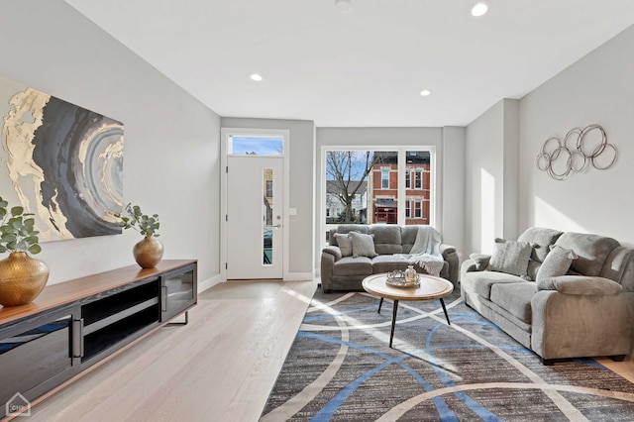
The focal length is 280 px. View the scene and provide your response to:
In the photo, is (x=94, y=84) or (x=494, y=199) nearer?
(x=94, y=84)

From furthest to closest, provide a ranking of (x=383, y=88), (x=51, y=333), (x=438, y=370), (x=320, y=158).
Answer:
(x=320, y=158) → (x=383, y=88) → (x=438, y=370) → (x=51, y=333)

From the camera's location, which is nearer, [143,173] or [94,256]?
[94,256]

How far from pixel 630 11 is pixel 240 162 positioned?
4.46 m

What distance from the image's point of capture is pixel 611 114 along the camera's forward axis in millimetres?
2498

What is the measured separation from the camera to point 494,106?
12.9ft

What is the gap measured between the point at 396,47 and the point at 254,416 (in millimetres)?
3029

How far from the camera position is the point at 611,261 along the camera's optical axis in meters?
2.27

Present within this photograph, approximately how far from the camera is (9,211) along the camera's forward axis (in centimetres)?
168

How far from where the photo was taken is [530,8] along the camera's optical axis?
6.71 feet

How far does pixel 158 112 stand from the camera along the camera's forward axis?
119 inches

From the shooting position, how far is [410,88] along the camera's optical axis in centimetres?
338

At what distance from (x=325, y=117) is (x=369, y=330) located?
128 inches

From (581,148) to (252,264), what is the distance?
4.42m

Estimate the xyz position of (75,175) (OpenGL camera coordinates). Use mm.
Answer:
(-1815, 265, -2076)

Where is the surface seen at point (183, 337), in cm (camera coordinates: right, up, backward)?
(-123, -116, -254)

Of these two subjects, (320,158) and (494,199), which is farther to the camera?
(320,158)

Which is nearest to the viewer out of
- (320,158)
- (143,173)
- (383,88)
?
(143,173)

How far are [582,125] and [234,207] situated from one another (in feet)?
14.7

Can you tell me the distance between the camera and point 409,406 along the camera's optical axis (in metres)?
1.63

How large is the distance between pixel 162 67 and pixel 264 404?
3.27 m

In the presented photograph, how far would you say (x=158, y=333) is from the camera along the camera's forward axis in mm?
2641

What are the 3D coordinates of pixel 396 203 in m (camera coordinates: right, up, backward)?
(1.48, 0.14, -5.14)
